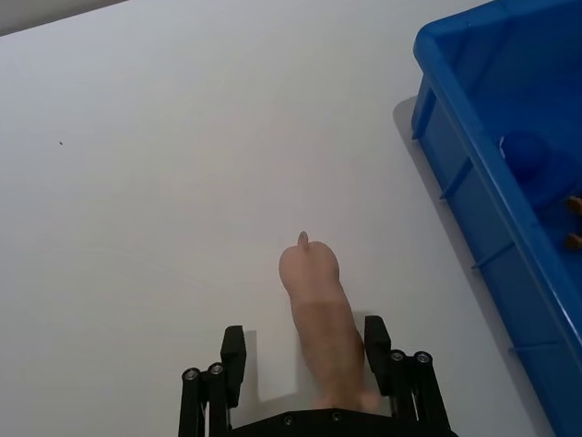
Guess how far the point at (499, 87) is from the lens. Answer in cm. about 23.0 cm
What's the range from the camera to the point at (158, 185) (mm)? about 240 mm
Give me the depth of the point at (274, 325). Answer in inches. about 8.1 in
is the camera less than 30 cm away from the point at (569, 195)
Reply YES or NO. YES
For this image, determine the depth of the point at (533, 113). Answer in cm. about 22.9 cm
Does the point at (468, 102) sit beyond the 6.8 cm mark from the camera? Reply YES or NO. YES
